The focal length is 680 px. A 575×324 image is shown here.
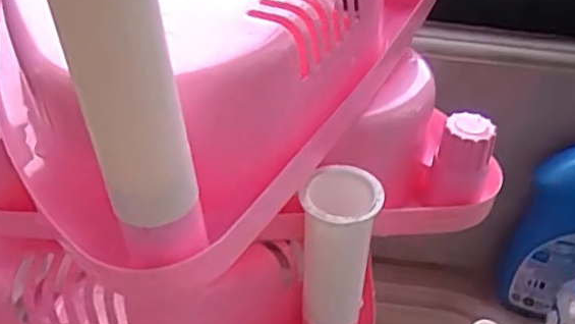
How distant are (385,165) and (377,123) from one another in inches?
1.02

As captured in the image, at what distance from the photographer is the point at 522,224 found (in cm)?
64.2

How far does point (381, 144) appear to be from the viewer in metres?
0.34

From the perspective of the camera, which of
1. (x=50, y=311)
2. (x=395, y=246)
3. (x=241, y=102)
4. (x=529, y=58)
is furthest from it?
(x=395, y=246)

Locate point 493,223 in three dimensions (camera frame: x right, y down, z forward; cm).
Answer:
(22.2, 6.7, 73.1)

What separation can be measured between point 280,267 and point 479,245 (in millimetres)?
437

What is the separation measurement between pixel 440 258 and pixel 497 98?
20.0 centimetres

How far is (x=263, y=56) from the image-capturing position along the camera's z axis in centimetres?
25.6

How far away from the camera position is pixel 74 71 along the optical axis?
0.20 metres

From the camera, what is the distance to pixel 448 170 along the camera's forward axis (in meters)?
0.36

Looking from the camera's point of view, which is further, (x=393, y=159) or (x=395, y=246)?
(x=395, y=246)

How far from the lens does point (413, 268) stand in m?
0.73

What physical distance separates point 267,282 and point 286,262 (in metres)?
0.01

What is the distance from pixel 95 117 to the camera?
20.9cm

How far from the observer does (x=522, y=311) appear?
66.4 centimetres

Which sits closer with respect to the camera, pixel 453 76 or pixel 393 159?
pixel 393 159

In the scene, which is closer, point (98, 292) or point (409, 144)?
point (98, 292)

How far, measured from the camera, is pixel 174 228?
0.25 m

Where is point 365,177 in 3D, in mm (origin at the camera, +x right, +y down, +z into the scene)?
(35, 7, 302)

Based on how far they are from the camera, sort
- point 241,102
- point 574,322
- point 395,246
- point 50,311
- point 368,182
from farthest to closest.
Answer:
point 395,246 → point 574,322 → point 50,311 → point 368,182 → point 241,102

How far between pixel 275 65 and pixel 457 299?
0.51m

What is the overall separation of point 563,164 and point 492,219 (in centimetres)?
14.6

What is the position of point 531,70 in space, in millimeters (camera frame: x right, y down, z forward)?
(219, -81, 612)
